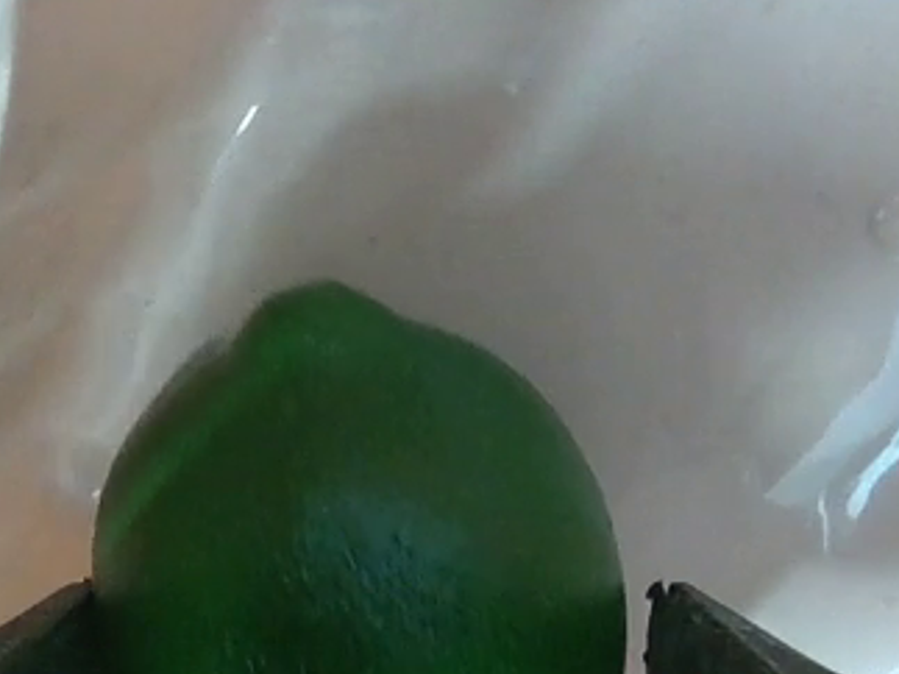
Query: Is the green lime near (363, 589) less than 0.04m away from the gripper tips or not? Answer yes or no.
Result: yes
